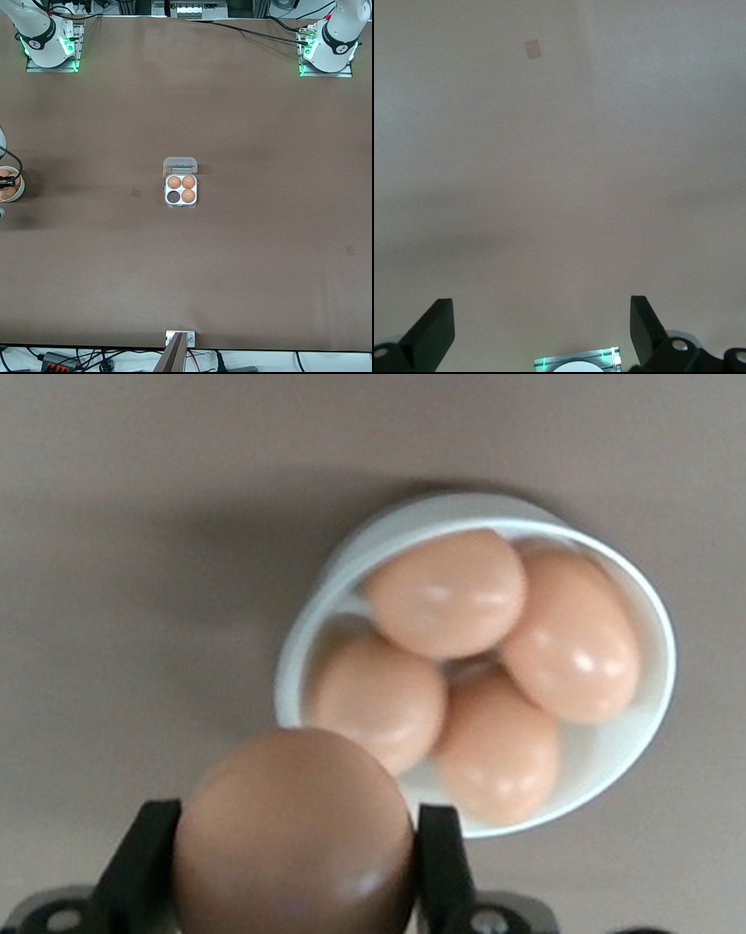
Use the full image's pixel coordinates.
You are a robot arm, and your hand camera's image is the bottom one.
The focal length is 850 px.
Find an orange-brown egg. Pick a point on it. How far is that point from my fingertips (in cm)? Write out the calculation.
Where the fingertips would meet: at (304, 852), depth ~ 16.4 cm
Orange-brown egg: at (296, 858), depth ~ 13.2 cm
Forward = object depth - fingertip depth = 13.2 - 16.4 = -3.2 cm
Right of the fingertips ~ 0.1 cm
Down from the fingertips ~ -1.1 cm
Distance = sqrt(forward**2 + right**2 + down**2) = sqrt((-3.2)**2 + 0.1**2 + (-1.1)**2) = 3.4 cm
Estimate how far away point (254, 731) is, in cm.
31.7
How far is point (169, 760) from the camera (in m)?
0.321
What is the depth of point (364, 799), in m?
0.141
